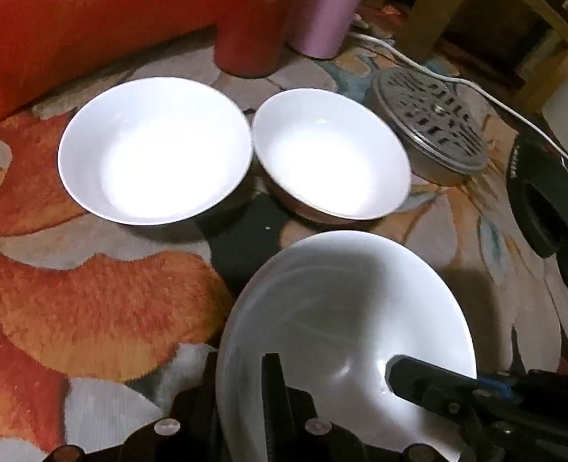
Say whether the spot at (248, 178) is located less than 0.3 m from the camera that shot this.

Yes

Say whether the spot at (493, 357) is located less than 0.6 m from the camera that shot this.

Yes

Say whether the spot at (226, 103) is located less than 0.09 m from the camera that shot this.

No

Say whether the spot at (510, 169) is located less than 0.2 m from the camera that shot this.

No

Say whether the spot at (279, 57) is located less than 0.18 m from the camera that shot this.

No

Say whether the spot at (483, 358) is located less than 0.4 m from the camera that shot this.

Yes

